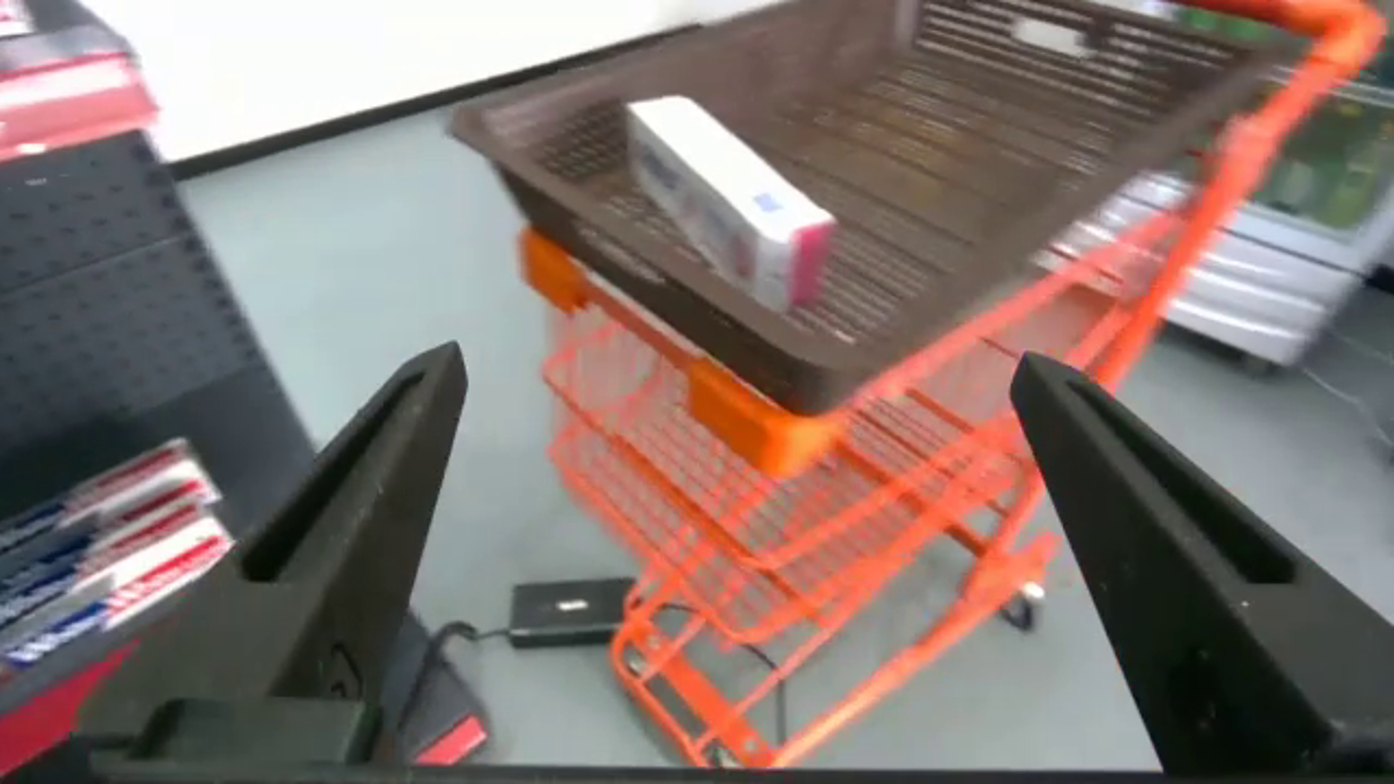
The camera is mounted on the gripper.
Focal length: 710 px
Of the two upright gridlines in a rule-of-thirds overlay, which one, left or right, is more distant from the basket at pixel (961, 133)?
left
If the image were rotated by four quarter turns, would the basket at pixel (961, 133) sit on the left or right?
right
